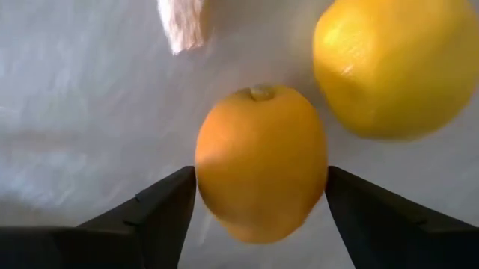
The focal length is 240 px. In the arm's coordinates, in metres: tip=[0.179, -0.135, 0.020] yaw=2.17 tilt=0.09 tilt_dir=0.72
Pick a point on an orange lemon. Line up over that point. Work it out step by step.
Orange lemon: at (260, 161)
Spot straight below the gripper: (263, 178)
Offset right in the picture ≈ -0.003 m
Offset up in the picture ≈ 0.020 m
Picture right, in the arm's axes = (cos(yaw), sin(yaw)) = (cos(2.17), sin(2.17)) = (-0.564, 0.826)
Picture up, in the arm's axes = (-sin(yaw), cos(yaw)) = (-0.826, -0.564)
Move = offset right × picture right + offset up × picture up = -0.003 × (-0.564, 0.826) + 0.020 × (-0.826, -0.564) = (-0.015, -0.014) m
Target = tip + move = (0.179, -0.135) + (-0.015, -0.014) = (0.164, -0.149) m
Length of the move = √((-0.015)² + (-0.014)²) = 0.021 m
Lined up to begin with (within 0.02 m)? 0.021 ≥ 0.02, so no
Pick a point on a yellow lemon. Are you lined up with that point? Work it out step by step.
Yellow lemon: at (389, 67)
Spot straight below the gripper: (263, 178)
Offset right in the picture ≈ 0.036 m
Offset up in the picture ≈ 0.052 m
Picture right, in the arm's axes = (cos(yaw), sin(yaw)) = (cos(2.17), sin(2.17)) = (-0.564, 0.826)
Picture up, in the arm's axes = (-sin(yaw), cos(yaw)) = (-0.826, -0.564)
Move = offset right × picture right + offset up × picture up = 0.036 × (-0.564, 0.826) + 0.052 × (-0.826, -0.564) = (-0.063, 0.000) m
Target = tip + move = (0.179, -0.135) + (-0.063, 0.000) = (0.116, -0.135) m
Length of the move = √((-0.063)² + 0.000²) = 0.063 m
Lined up (within 0.02 m)? 0.063 ≥ 0.02, so no
